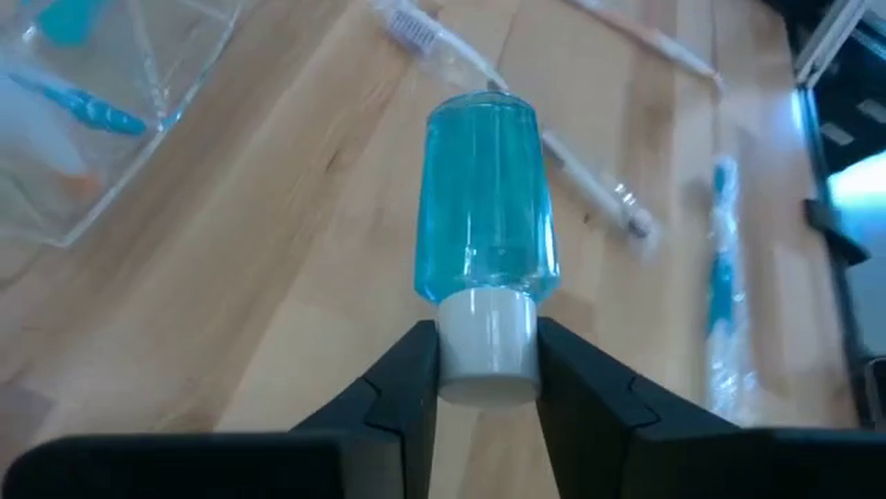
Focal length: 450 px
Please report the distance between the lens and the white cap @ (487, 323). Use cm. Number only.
9.1
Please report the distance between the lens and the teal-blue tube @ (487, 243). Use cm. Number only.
10.4
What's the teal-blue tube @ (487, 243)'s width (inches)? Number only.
1.3
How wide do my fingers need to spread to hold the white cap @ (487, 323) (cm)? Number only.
2.0
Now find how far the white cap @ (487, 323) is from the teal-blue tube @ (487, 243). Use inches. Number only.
0.8
